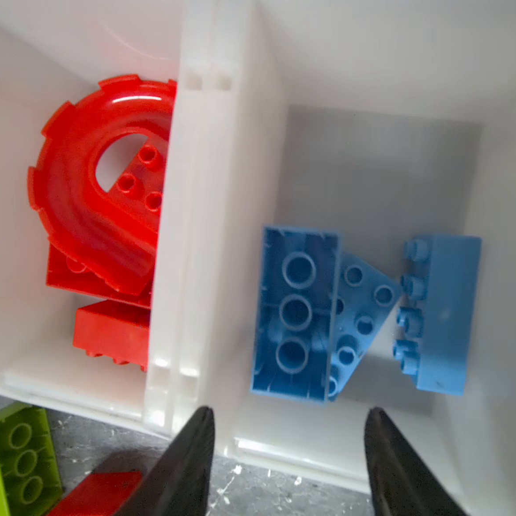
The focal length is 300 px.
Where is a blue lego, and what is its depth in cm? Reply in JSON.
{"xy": [443, 259], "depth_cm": 12.4}
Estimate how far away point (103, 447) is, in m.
0.190
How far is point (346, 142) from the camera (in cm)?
15.5
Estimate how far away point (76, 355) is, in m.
0.164
